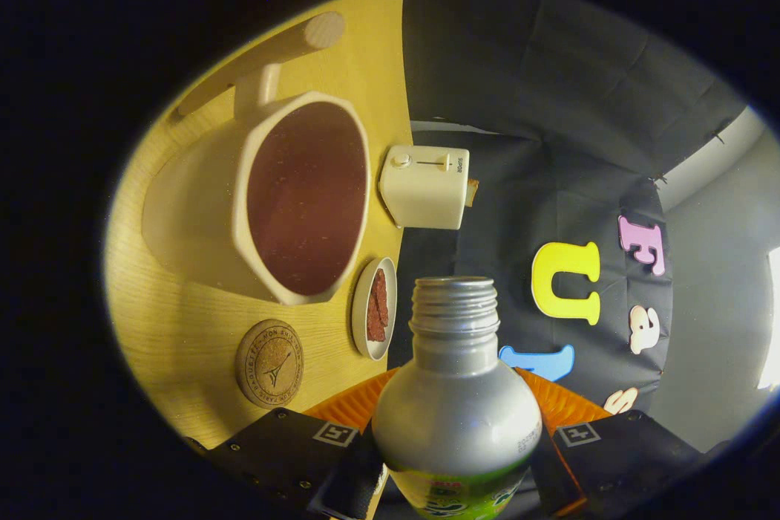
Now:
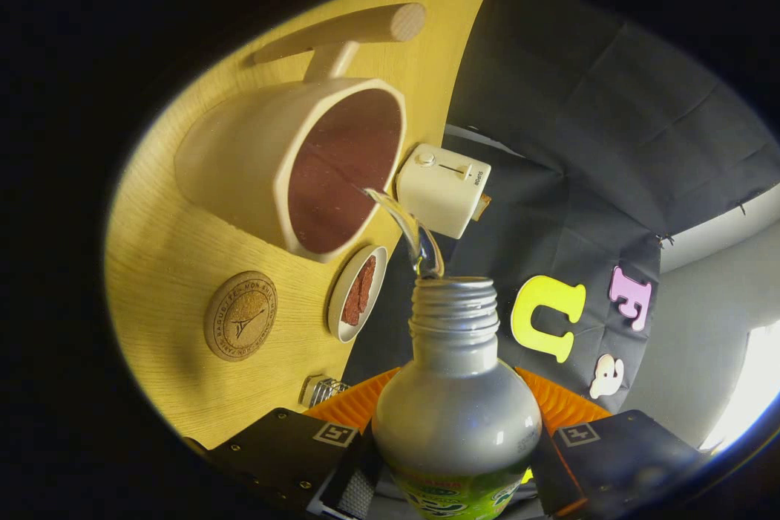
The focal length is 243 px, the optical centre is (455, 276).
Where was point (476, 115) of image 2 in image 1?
[437, 106]
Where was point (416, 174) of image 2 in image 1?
[397, 178]
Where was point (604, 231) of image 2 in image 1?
[596, 185]
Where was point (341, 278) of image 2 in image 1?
[356, 299]
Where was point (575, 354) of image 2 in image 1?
[606, 313]
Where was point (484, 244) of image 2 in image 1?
[485, 226]
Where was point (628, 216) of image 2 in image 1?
[614, 165]
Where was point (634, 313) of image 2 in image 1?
[651, 257]
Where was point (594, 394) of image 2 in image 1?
[636, 349]
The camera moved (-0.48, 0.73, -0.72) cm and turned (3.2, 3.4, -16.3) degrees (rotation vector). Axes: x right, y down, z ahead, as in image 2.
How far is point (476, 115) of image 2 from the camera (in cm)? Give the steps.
Same point in image 1: (437, 106)
Lens distortion: too large to triangulate
Depth ~ 76.4 cm
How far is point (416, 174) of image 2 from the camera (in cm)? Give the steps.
Same point in image 1: (397, 178)
Lens distortion: too large to triangulate
Depth ~ 39.1 cm
